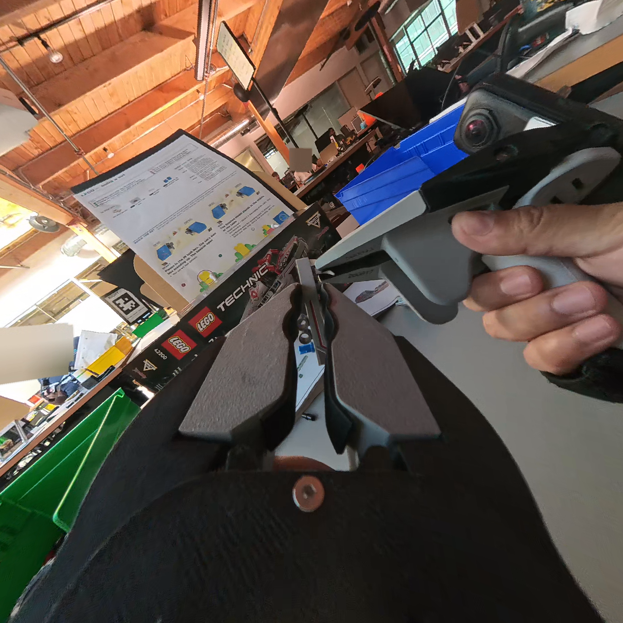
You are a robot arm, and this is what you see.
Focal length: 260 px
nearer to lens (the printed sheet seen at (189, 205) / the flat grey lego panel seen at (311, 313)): The flat grey lego panel.
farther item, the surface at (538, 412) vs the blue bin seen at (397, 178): The blue bin seen at (397, 178).
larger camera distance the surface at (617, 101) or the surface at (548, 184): The surface at (617, 101).
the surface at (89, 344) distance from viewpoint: 171.8 cm.
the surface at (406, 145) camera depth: 63.5 cm.
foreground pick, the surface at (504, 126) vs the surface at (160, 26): The surface at (504, 126).
